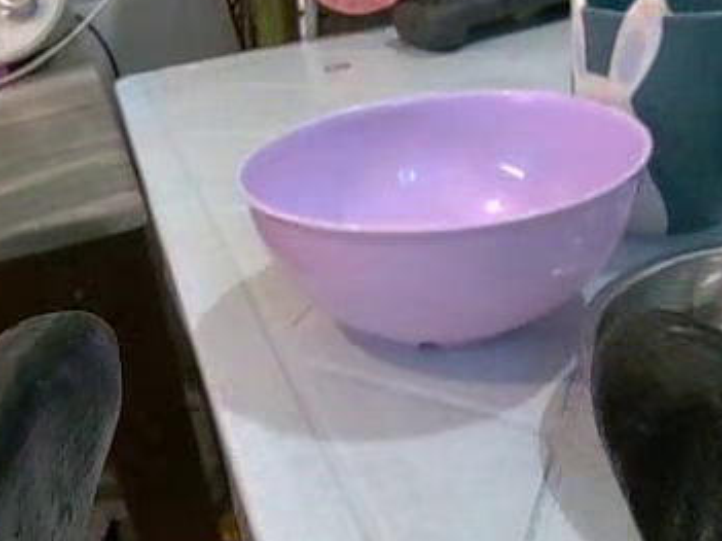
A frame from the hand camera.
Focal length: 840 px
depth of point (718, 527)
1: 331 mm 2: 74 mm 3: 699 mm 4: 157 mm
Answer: 2
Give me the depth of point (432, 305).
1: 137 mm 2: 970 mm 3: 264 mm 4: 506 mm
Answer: 3
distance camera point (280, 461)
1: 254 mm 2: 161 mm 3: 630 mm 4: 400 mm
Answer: 1
